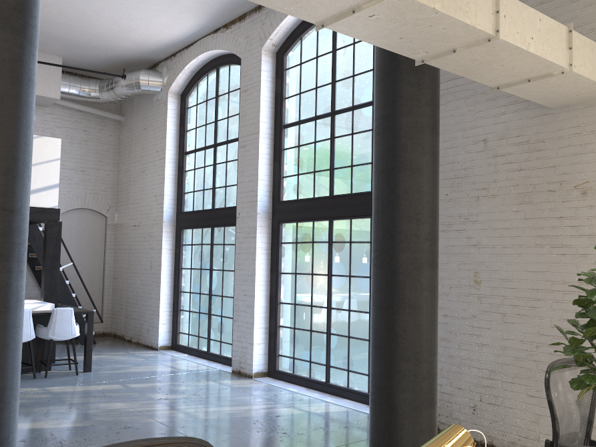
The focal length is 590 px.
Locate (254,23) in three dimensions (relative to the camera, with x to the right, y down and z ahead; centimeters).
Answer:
(-65, -299, 882)

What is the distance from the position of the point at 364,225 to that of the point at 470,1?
408 centimetres

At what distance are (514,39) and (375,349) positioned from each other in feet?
7.96

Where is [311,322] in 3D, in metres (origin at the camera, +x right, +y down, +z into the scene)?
(0.18, 1.32, 7.87)

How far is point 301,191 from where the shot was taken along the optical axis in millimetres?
8222

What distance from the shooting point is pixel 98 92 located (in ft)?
38.6

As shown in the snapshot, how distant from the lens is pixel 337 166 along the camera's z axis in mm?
7659

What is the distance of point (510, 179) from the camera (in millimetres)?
5317

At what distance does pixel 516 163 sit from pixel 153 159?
7710mm

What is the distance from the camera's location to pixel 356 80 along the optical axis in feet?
24.5

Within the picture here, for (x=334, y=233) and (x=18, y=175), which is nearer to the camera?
(x=18, y=175)

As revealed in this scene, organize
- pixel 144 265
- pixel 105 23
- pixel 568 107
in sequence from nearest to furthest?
pixel 568 107
pixel 105 23
pixel 144 265

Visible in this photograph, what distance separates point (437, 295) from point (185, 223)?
22.6 feet

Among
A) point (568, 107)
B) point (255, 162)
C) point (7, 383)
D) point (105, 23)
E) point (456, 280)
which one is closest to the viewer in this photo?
point (7, 383)

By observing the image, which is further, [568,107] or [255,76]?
[255,76]

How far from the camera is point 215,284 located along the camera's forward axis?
9.87m

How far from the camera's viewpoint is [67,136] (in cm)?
1210

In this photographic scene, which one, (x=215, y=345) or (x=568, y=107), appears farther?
(x=215, y=345)

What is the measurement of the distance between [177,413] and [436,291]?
3302 mm

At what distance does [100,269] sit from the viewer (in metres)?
12.5

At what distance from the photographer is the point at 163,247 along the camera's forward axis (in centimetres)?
1082

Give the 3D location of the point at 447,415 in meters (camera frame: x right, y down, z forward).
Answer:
(1.45, 1.86, 5.71)

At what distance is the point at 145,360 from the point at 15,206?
288 inches
